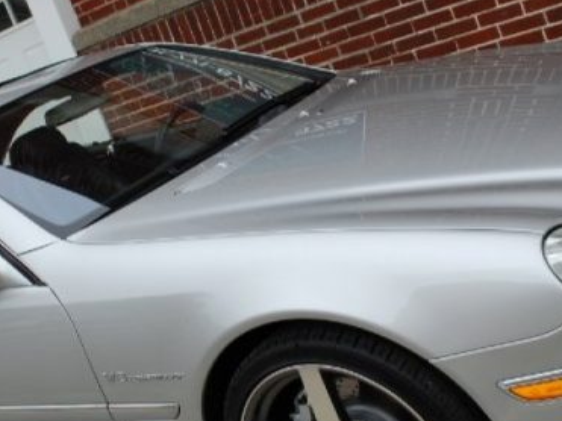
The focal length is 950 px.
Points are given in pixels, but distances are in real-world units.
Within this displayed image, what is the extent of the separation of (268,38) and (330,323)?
3.95m

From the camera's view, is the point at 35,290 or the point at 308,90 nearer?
the point at 35,290

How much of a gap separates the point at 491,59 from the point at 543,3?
1865mm

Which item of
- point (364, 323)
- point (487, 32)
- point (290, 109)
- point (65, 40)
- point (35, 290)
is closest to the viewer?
point (364, 323)

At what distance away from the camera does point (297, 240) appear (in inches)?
88.4

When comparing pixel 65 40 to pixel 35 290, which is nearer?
pixel 35 290

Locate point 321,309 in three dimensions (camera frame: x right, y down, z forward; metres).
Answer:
(0.09, 0.22, 2.14)

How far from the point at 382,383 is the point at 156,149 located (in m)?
1.27

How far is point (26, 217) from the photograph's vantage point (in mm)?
2710

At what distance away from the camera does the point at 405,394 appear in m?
2.14

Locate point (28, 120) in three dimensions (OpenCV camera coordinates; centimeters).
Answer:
(-85, -30, 317)

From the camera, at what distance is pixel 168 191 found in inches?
108

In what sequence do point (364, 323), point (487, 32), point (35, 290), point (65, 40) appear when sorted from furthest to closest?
point (65, 40) > point (487, 32) > point (35, 290) > point (364, 323)

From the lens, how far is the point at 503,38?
5.20 m

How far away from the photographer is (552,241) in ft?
6.75

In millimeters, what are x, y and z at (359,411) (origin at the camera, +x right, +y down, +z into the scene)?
(189, 484, 2295)

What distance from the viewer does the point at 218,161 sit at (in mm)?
2889

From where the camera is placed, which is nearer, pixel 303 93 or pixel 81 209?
pixel 81 209

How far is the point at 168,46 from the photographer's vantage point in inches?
155

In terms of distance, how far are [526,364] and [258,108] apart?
160cm

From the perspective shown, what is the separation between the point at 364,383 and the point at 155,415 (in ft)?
2.00

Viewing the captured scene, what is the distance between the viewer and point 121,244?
253 cm

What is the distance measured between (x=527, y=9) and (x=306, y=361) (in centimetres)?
341
